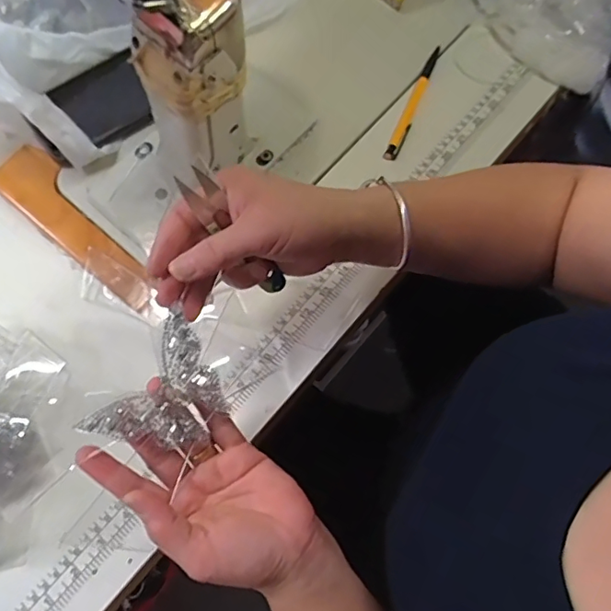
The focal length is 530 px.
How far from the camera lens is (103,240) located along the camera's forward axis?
46.9cm

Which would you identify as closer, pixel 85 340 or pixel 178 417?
pixel 178 417

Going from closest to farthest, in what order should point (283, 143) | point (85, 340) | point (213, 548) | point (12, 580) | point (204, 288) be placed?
1. point (213, 548)
2. point (204, 288)
3. point (12, 580)
4. point (85, 340)
5. point (283, 143)

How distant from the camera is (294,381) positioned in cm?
43.1

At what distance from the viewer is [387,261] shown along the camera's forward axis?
370 millimetres

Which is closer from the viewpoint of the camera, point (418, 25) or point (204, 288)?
point (204, 288)

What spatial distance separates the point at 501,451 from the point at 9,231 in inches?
17.91

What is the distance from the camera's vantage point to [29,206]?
1.551 feet

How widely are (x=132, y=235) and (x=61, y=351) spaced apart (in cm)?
11.6

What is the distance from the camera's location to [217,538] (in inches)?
11.81

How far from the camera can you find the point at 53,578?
1.269ft

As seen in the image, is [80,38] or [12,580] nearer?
[12,580]

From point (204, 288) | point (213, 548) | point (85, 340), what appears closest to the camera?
point (213, 548)

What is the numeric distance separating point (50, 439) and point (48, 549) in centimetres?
7.9

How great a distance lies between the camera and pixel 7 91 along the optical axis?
0.41m

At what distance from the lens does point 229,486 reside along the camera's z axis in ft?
1.10

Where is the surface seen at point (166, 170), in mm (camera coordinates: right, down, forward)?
(-124, -119, 471)

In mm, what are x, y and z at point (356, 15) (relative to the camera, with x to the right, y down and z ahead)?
(53, -299, 547)

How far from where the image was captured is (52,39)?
1.541ft

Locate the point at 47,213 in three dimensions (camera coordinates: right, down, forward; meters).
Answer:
(-0.229, -0.081, 0.472)

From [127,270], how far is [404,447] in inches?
11.71

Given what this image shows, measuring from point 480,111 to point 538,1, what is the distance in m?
0.12

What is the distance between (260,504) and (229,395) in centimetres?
11.8
